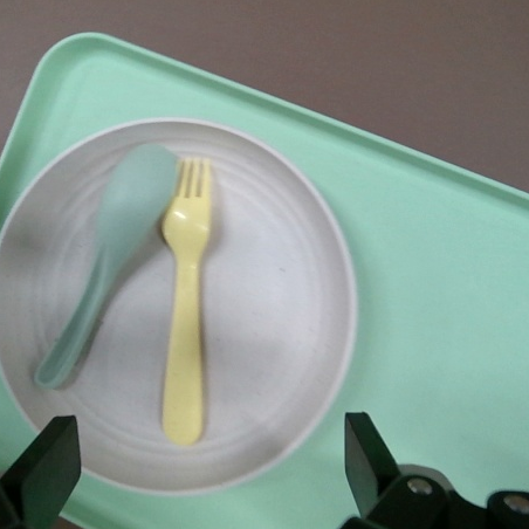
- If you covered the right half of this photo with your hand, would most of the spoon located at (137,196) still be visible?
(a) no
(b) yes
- b
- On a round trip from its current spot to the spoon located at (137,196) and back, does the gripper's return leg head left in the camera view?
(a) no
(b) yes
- a
